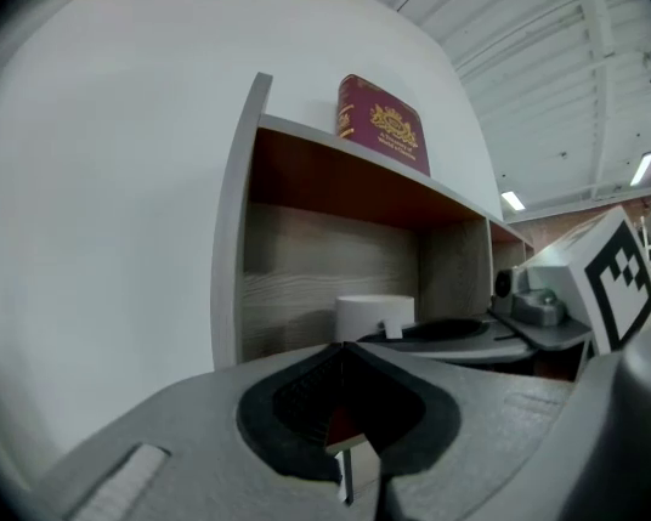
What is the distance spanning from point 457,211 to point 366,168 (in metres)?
0.158

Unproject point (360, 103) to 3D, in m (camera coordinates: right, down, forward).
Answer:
(0.045, -0.228, 0.212)

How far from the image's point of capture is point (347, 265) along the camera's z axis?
0.262 metres

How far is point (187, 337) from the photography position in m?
0.174

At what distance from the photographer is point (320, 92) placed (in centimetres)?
26.1

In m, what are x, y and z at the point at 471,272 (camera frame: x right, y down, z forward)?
(0.219, 0.020, 0.225)

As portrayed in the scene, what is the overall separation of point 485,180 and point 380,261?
66.7cm

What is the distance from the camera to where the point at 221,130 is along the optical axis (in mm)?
200

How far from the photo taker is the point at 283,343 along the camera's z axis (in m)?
0.217

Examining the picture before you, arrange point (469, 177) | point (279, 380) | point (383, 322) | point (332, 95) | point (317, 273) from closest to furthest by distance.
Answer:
1. point (279, 380)
2. point (383, 322)
3. point (317, 273)
4. point (332, 95)
5. point (469, 177)

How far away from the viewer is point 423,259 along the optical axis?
0.315m

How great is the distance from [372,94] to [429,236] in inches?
10.49

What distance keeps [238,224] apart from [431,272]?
316 mm

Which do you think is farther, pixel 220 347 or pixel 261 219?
pixel 261 219

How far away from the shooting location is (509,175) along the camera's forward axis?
7.022ft

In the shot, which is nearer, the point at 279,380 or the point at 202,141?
the point at 279,380

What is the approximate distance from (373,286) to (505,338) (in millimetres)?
212

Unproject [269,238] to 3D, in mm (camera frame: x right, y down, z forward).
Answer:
(-69, -26, 221)

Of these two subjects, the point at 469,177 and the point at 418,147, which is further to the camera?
the point at 469,177

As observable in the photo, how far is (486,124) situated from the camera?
4.483ft

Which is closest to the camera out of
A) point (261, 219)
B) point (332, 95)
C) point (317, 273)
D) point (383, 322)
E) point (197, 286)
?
point (383, 322)

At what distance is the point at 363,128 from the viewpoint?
20.9 cm

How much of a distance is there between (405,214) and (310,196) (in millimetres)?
132
